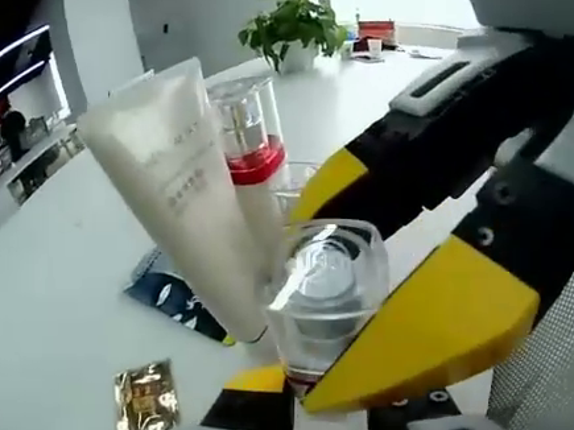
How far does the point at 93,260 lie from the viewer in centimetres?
31.1

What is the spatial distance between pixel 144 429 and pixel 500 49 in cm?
29.8

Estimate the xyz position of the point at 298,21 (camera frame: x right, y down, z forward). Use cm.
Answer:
(1.6, -63.8, 76.0)

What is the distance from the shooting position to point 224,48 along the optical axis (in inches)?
95.76

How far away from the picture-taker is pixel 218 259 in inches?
4.72

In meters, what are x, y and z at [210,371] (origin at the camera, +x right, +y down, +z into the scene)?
(-0.062, 0.116, 0.182)

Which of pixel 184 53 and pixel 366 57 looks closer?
pixel 366 57

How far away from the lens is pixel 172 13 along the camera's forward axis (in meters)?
2.295

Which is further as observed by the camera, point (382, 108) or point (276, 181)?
point (382, 108)

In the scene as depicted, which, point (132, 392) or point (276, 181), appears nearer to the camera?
point (276, 181)

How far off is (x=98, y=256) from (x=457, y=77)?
1.351ft

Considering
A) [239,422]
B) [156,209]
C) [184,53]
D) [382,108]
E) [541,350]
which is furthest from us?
[184,53]

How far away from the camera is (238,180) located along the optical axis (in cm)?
14.0

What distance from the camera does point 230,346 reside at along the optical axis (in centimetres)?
19.7

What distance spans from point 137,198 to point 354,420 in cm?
17.2

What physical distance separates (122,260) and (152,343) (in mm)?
137

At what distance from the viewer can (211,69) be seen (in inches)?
104.14

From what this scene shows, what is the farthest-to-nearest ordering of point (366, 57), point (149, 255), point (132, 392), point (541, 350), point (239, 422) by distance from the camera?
point (366, 57), point (149, 255), point (132, 392), point (541, 350), point (239, 422)

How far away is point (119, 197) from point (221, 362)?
37.3cm

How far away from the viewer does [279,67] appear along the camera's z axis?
90.4 cm

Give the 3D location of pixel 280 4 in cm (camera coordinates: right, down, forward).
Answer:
(-5.2, -73.0, 76.7)

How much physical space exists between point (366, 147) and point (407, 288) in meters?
0.049

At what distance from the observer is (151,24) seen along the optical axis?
95.64 inches
